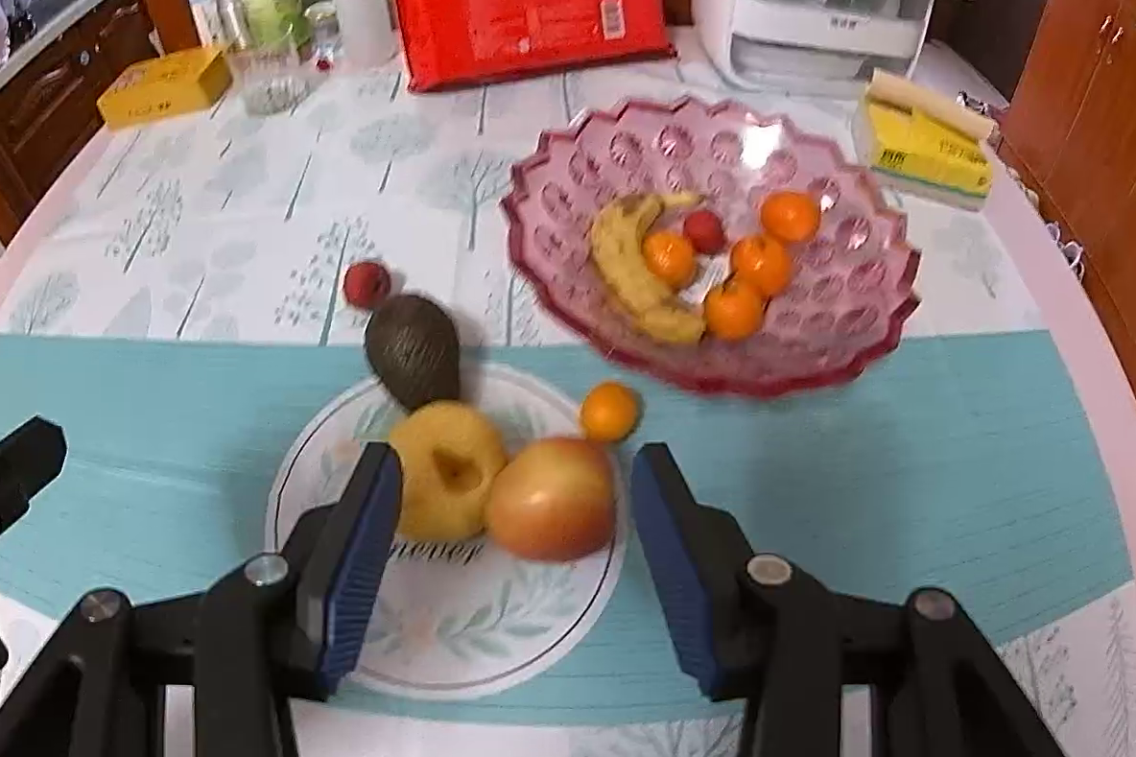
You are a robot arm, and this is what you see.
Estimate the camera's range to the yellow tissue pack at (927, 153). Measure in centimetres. 42.5 cm
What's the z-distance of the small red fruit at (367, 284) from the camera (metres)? 0.387 m
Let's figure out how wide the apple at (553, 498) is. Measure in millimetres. 58 mm
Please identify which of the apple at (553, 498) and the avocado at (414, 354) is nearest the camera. The apple
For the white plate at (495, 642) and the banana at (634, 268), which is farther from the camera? The banana
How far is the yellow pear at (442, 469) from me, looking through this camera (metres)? 0.274 m
